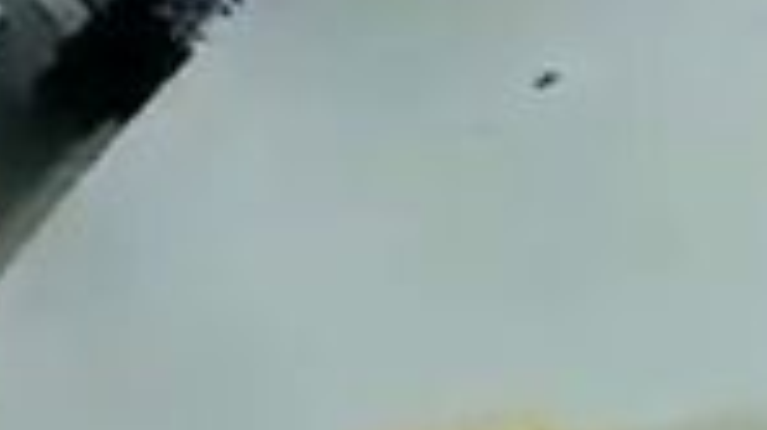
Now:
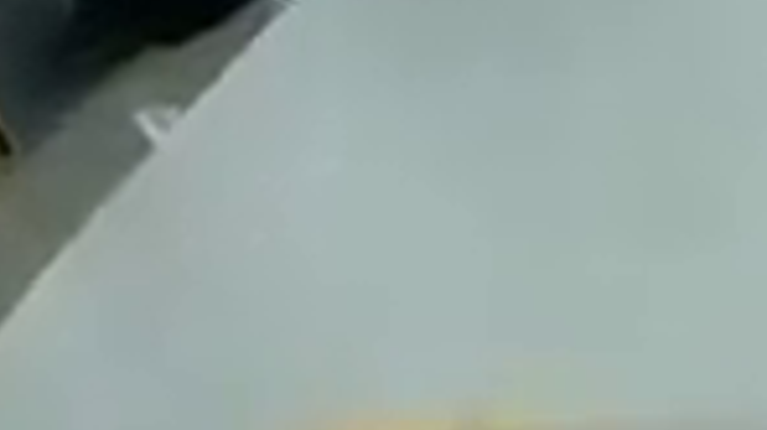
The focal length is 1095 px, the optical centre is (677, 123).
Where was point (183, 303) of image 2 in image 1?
[57, 320]
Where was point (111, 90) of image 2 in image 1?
[70, 168]
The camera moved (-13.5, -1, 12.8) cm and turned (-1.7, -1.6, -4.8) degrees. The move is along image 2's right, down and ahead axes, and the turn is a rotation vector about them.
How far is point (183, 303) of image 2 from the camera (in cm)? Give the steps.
Same point in image 1: (57, 320)
Lens distortion: too large to triangulate
Depth: about 42.8 cm
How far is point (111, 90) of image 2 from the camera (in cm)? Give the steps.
Same point in image 1: (70, 168)
Lens distortion: too large to triangulate
Depth: about 428.5 cm
